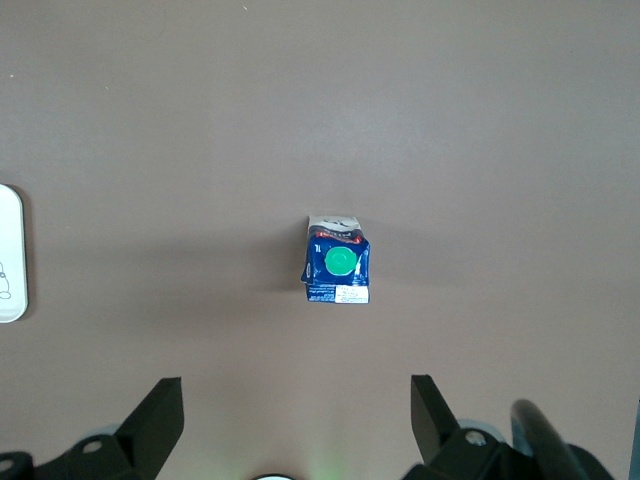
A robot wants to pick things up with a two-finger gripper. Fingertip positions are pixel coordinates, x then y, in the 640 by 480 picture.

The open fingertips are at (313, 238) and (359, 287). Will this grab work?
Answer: No

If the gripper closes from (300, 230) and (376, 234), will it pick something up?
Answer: No

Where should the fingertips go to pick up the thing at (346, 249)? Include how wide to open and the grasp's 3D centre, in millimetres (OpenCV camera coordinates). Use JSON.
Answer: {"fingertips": [[298, 264], [374, 267]], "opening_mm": 90, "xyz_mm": [17, 29, 458]}

